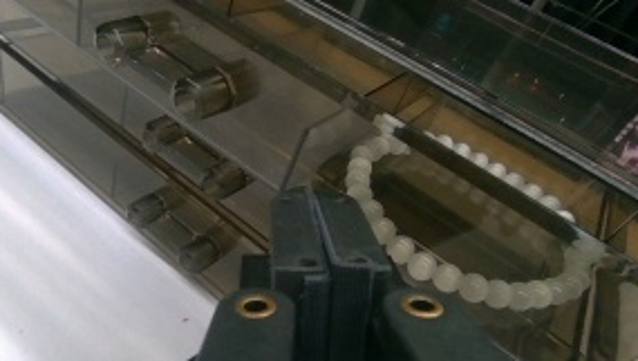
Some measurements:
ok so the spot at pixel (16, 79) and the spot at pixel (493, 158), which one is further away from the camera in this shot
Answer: That's the spot at pixel (16, 79).
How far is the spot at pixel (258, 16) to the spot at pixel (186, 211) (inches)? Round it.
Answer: approx 3 in
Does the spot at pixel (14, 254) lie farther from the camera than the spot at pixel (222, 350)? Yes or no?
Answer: Yes.
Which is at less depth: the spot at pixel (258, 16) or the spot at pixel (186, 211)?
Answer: The spot at pixel (258, 16) sits closer.
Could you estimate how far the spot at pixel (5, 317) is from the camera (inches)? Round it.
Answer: It's 5 in away.
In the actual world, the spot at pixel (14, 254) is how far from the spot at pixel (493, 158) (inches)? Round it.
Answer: It comes to 6 in.
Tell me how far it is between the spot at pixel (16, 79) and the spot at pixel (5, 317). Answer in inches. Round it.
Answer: approx 4 in
